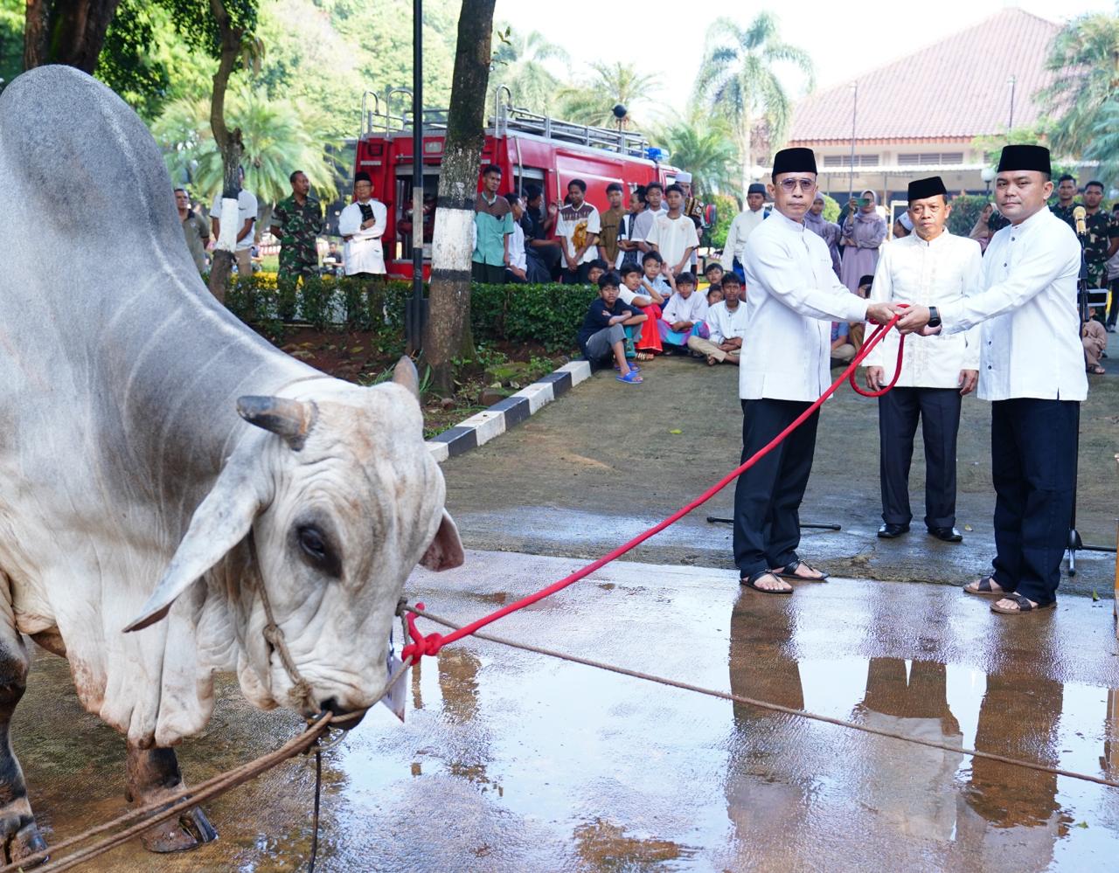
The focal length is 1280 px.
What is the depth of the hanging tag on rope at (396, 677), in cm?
284.2
